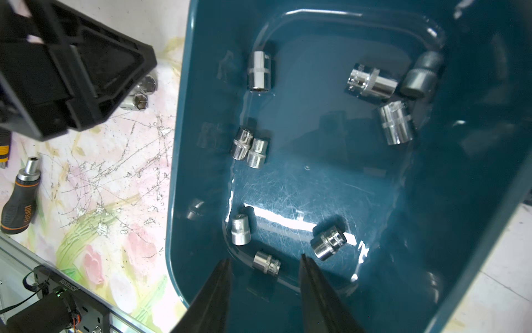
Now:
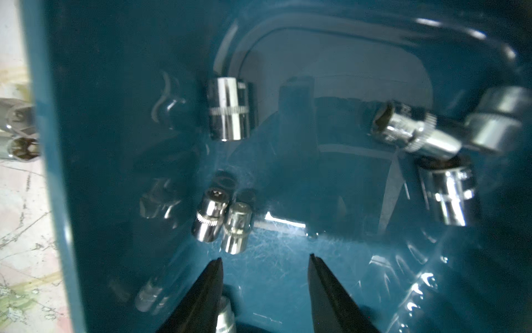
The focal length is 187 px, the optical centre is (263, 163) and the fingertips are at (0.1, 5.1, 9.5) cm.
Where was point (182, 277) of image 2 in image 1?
[217, 194]
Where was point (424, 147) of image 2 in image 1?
[373, 90]
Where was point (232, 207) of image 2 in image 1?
[255, 138]
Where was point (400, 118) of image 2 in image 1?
[356, 72]
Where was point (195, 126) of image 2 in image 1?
[239, 84]
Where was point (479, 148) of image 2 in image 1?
[411, 92]
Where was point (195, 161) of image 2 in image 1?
[236, 106]
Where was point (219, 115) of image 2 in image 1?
[252, 72]
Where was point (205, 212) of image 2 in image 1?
[239, 138]
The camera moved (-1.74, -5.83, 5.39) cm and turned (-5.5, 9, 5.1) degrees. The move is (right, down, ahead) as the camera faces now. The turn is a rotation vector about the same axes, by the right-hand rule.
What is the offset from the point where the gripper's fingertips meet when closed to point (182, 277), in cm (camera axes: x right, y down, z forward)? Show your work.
Match in image 1: (217, 194)
Lens distortion: small
Without the rotation = (217, 194) rotated by (5.5, -9, -5.1) degrees = (187, 182)
Disparity in y = 182 − 277 = -95 px
Pixels from centre = 182 − 163 = 19 px
Depth = (focal length × move down − pixels from centre × move ahead) / disparity = (187 × (-5.83) − 19 × 5.39) / (-95) = (-1090.21 − 102.41) / (-95) = -1192.62 / (-95) = 12.6 cm
Right of the camera ≈ -5.4 cm
Down from the camera ≈ 7.3 cm
From the fingertips = (right, down, depth) − fingertips = (-5.4, 7.3, 12.6) − (0.1, 5.1, 9.5) = (-5.5, 2.2, 3.1) cm
If I closed now, would that point be between the fingertips? no
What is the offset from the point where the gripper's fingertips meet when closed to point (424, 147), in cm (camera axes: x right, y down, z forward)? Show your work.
Match in image 1: (373, 90)
Lens distortion: small
Without the rotation = (373, 90) rotated by (5.5, -9, -5.1) degrees = (333, 67)
Disparity in x = 333 − 424 = -91 px
Pixels from centre = 333 − 263 = 70 px
Depth = (focal length × move right − pixels from centre × move ahead) / disparity = (187 × (-1.74) − 70 × 5.39) / (-91) = (-325.38 − 377.3) / (-91) = -702.68 / (-91) = 7.7 cm
Right of the camera = (x − centre x) × depth / focal length = (424 − 263) × 7.7 / 187 = 6.6 cm
Down from the camera = (y − centre y) × depth / focal length = (147 − 163) × 7.7 / 187 = -0.7 cm
From the fingertips = (right, down, depth) − fingertips = (6.6, -0.7, 7.7) − (0.1, 5.1, 9.5) = (6.5, -5.8, -1.8) cm
If I closed now, would that point be between the fingertips? no
